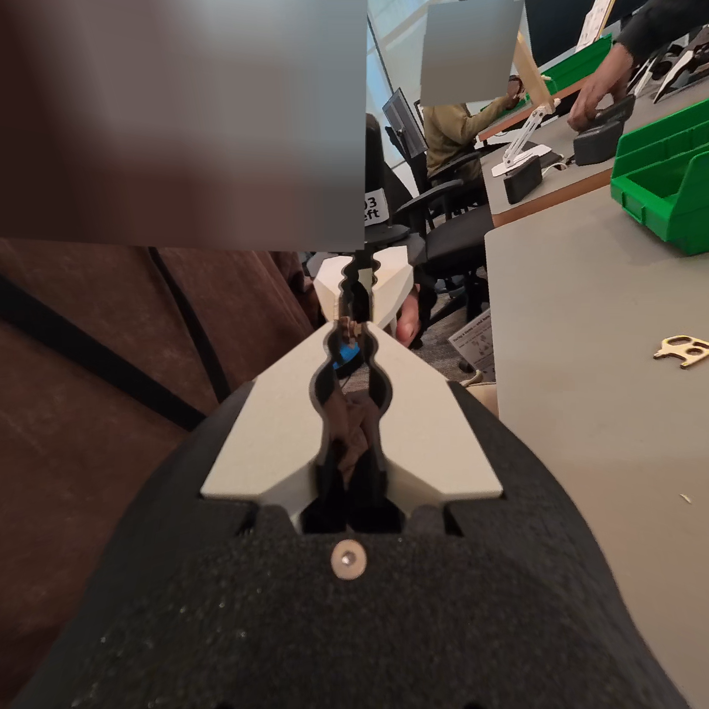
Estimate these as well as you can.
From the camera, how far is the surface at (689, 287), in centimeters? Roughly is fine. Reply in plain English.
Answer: The camera sees the surface at (689, 287) at a depth of 28cm.
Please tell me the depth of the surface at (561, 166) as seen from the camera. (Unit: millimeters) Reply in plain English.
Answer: Along the camera's viewing axis, the surface at (561, 166) is 715mm out.
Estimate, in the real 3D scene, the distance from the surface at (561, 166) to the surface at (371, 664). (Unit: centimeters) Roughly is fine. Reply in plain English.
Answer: A straight line from the surface at (561, 166) to the surface at (371, 664) would be 97cm long.
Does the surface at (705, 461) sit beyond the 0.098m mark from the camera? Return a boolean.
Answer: True
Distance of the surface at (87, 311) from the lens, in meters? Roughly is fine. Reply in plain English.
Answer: In camera coordinates, the surface at (87, 311) has a depth of 0.16m.
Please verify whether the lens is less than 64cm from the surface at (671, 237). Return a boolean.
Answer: True
